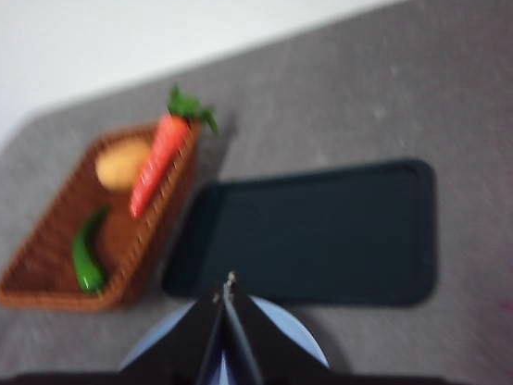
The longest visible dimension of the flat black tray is 0.267 m.
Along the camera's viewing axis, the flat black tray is 0.406 m out.
